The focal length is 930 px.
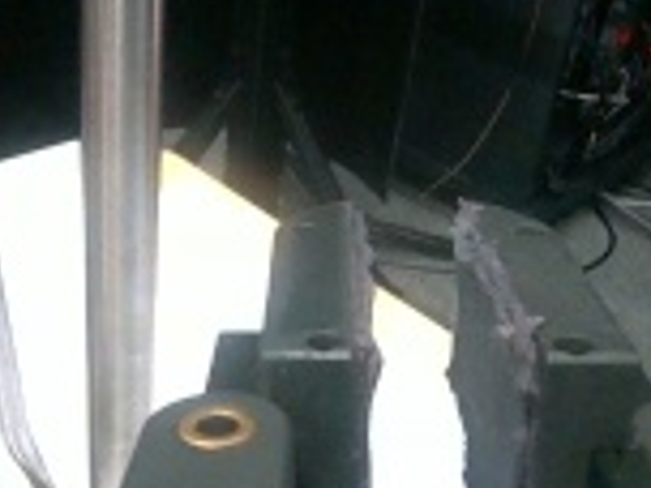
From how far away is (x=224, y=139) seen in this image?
5.661 feet

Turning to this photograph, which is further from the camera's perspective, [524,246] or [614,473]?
[524,246]

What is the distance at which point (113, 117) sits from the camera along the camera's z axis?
0.672 ft

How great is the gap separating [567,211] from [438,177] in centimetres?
28.5

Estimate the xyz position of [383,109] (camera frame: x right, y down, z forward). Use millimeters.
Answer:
(111, -260, 1796)

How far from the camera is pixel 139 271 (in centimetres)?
23.1

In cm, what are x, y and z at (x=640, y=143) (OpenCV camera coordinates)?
(68.2, -21.9, 202.3)

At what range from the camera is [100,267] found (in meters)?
0.228

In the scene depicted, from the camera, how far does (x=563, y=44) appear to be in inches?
60.80

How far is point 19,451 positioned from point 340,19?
1.529m

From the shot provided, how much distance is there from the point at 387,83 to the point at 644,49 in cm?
59.6

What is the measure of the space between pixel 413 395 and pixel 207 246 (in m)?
0.185

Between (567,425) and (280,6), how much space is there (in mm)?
1565

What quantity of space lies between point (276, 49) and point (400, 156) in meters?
0.378

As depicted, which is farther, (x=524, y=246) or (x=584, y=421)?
(x=524, y=246)

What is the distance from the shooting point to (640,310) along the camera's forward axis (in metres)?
1.693

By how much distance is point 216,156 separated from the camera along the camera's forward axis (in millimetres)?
1736

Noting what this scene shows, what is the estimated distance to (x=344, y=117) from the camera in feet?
5.950

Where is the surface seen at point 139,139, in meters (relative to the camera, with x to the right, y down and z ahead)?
(-0.042, -0.024, 0.210)

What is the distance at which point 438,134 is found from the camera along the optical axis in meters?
1.787
